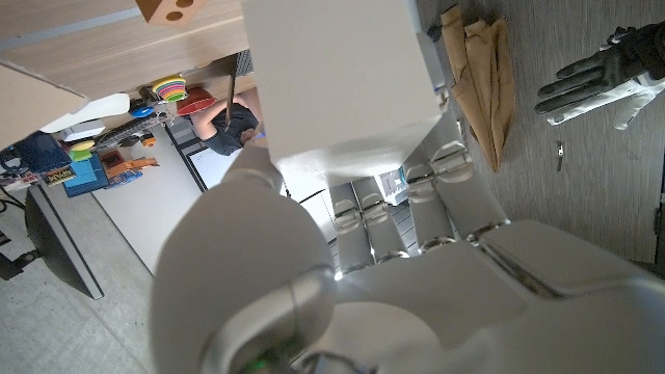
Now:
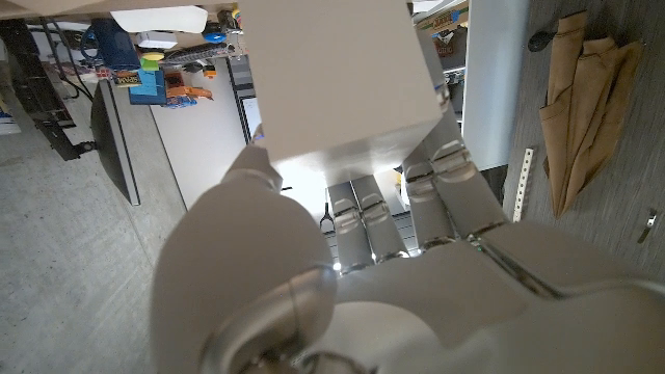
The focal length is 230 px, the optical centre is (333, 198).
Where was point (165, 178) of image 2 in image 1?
[127, 260]
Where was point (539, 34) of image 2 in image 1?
[432, 29]
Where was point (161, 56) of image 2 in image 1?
[91, 143]
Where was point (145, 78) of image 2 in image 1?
[80, 167]
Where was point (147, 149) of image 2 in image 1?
[98, 237]
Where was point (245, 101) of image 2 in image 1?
[193, 156]
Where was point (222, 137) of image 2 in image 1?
[179, 198]
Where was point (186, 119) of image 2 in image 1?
[135, 193]
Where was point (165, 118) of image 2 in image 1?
[112, 199]
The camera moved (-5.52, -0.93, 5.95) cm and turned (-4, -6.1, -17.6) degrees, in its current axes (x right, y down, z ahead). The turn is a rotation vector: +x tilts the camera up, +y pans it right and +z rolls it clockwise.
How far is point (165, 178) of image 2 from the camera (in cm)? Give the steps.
In image 1: (127, 260)
Lens distortion: small
Corrected for the turn = (127, 260) rotated by (4, 6.1, 17.6) degrees = (163, 183)
Parallax in y = 183 − 178 = 5 px, too small to triangulate
Depth ≈ 203.5 cm
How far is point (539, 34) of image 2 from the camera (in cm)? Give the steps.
In image 1: (432, 29)
Lens distortion: small, but non-square pixels can throw off triangulation
Depth ≈ 120.2 cm
